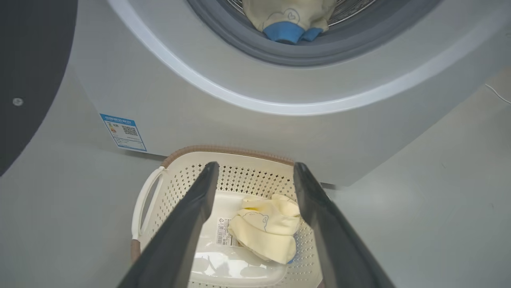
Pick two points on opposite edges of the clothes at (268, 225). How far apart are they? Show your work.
Real size ~ 13.3 cm
Endpoints: (231, 218), (296, 232)
Apparent size = sqrt((296 - 231)**2 + (232 - 218)**2) = 66 px
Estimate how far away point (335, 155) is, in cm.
41.2
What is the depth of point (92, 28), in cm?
23.7
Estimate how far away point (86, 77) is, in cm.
30.2
